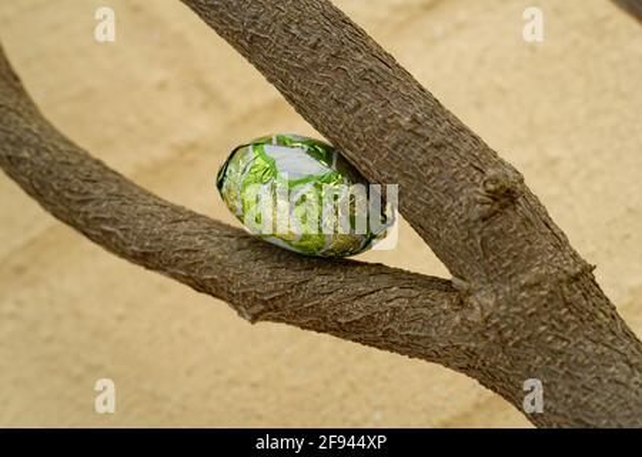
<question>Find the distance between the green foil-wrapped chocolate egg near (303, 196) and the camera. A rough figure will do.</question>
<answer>About 366 mm.</answer>
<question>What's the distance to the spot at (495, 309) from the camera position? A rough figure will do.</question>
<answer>About 356 mm.</answer>
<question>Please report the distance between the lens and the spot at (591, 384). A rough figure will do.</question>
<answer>About 352 mm.</answer>
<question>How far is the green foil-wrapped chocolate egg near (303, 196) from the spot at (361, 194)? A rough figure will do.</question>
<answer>About 15 mm.</answer>
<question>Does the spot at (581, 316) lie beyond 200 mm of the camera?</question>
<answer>Yes.</answer>
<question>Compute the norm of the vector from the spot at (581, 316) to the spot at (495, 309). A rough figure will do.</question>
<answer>About 18 mm.</answer>
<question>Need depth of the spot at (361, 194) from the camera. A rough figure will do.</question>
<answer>About 374 mm.</answer>
